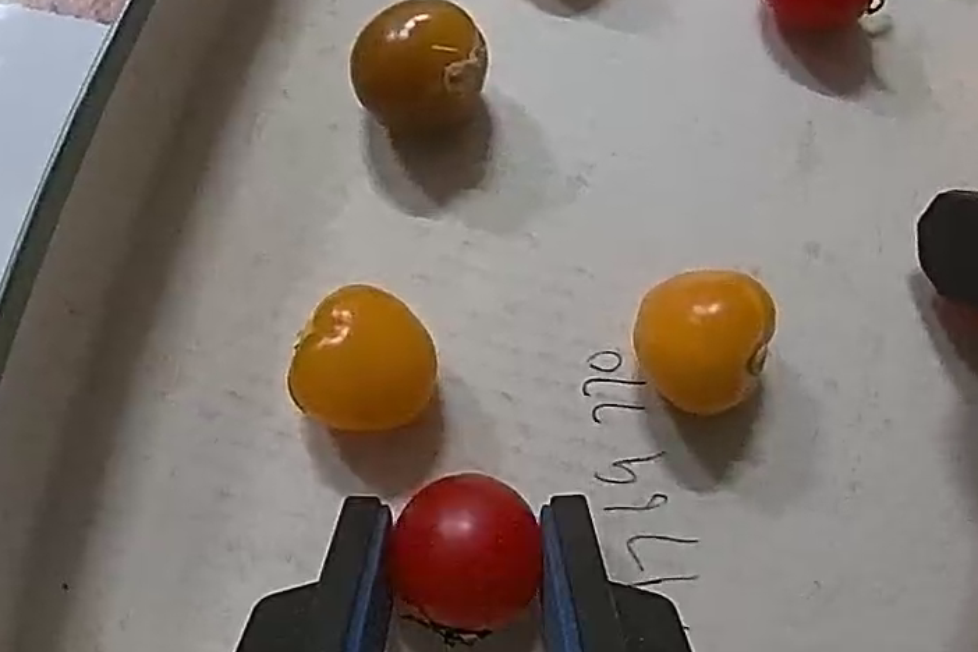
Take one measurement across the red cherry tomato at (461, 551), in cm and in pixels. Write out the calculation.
Real size ≈ 2.3 cm
Endpoints: (426, 483), (502, 629)
Size in pixels = sqrt((502 - 426)^2 + (629 - 483)^2) = 165 px
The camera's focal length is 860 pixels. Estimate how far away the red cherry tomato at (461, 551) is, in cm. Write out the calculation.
Depth = focal length * real size / size in pixels = 860 * 2.3 / 165 = 12.0 cm
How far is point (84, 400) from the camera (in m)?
0.133
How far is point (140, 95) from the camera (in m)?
0.129
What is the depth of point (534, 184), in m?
0.145
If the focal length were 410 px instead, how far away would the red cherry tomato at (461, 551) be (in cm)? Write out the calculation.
Depth = focal length * real size / size in pixels = 410 * 2.3 / 165 = 5.7 cm
